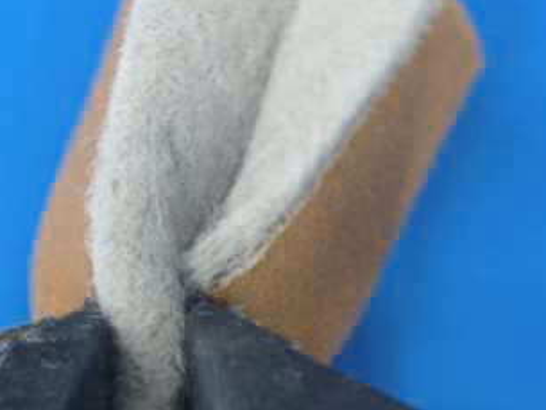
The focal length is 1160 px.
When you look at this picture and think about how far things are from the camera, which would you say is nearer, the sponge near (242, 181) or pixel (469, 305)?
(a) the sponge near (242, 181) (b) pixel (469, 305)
(a) the sponge near (242, 181)
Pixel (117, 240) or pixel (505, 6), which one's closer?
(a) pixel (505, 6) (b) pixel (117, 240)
(b) pixel (117, 240)
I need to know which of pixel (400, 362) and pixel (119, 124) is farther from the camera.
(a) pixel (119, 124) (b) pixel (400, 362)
(b) pixel (400, 362)
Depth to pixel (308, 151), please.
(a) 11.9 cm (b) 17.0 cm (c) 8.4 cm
(b) 17.0 cm
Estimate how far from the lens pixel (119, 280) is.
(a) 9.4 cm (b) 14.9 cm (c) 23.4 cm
(b) 14.9 cm
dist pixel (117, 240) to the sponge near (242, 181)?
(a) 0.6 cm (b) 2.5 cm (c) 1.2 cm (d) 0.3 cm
(b) 2.5 cm
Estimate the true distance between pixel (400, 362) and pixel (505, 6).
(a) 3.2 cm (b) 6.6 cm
(b) 6.6 cm
